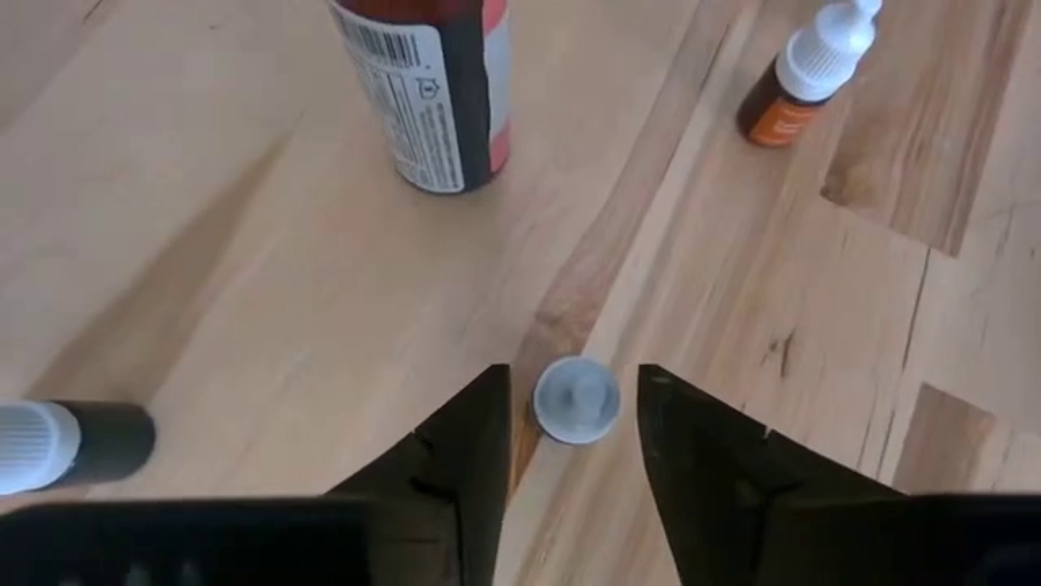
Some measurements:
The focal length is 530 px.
### If the red-labelled bottle at 428,85 is nudged a bit to the left in the camera view, does the horizontal gap between it and the orange bottle at 802,78 shrink?
No.

### If the image is covered over from the bottom upward, is the dark bottle at 65,443 hidden before the orange bottle at 802,78?
Yes.

### Which of the orange bottle at 802,78 or the dark bottle at 65,443 would a wiper moving downward from the image's top border reach sooner?
The orange bottle.

### Excluding the object nearer the right edge of the view, which one remains, the dark bottle at 65,443 or the red-labelled bottle at 428,85?
The dark bottle.

### If you cut out the white-capped bottle at 579,399 and the orange bottle at 802,78 and pasted them in a row reversing their left-to-right order, which would be leftmost, the orange bottle at 802,78 or the white-capped bottle at 579,399?
The orange bottle.

### Placing a thin print of this photo face up on a lightbox and looking down, which side would the dark bottle at 65,443 appear on: left or right?
Left.

